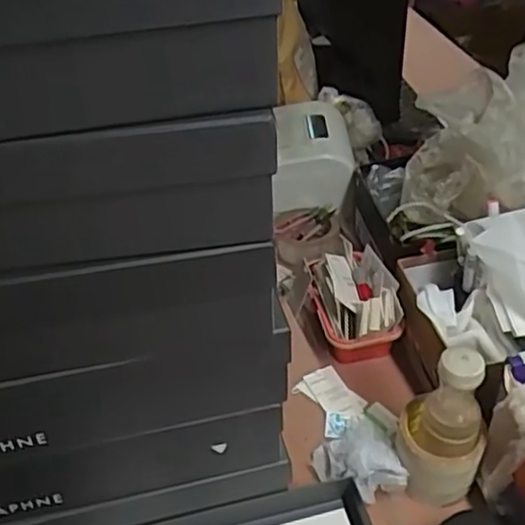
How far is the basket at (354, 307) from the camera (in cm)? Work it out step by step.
Edge pixels: (308, 260), (385, 355)
Physical size: about 15.9 cm
Size in the image = sqrt((385 - 308)^2 + (355 - 260)^2) = 122 px
Focal length: about 660 px
Depth = focal length * physical size / size in the image = 660 * 15.9 / 122 = 86.0 cm
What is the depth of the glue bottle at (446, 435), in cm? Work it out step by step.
Edge pixels: (445, 349), (447, 505)
Physical size: about 15.6 cm
Size in the image = sqrt((447 - 445)^2 + (505 - 349)^2) = 156 px
Depth = focal length * physical size / size in the image = 660 * 15.6 / 156 = 66.0 cm
